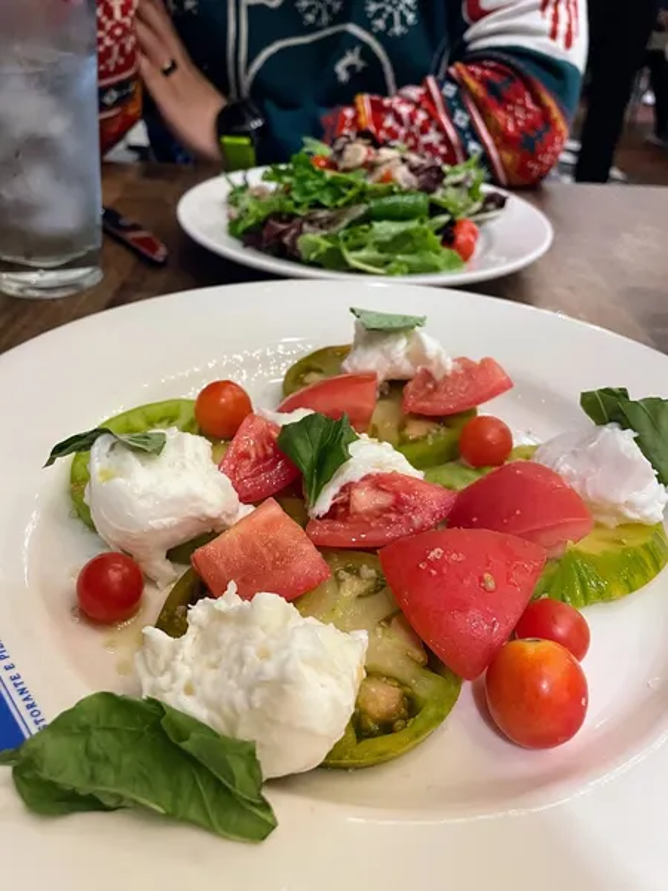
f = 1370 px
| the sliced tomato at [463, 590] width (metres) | 0.044 |
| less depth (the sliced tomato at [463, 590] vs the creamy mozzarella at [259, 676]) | creamy mozzarella |
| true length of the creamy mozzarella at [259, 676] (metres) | 0.059 |
